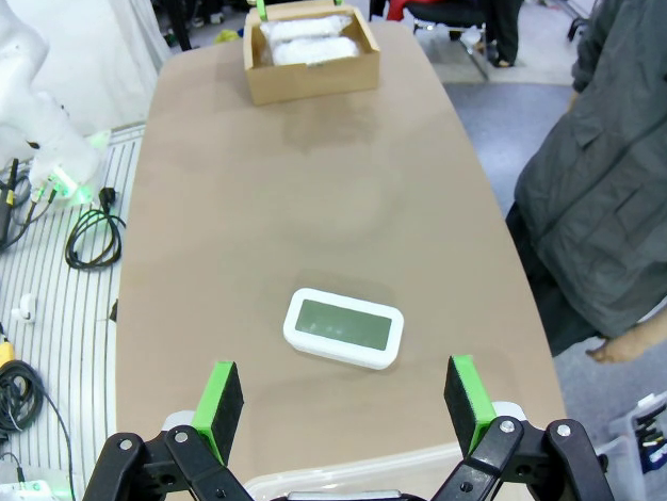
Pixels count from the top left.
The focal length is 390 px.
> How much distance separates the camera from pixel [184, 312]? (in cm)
50.8 centimeters
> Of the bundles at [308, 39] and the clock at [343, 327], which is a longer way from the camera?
the bundles
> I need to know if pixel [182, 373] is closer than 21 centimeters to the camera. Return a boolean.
false
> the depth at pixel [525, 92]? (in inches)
81.4 inches
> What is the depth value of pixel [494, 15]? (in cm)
190.9 centimeters
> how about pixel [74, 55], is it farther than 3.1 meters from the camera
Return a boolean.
false
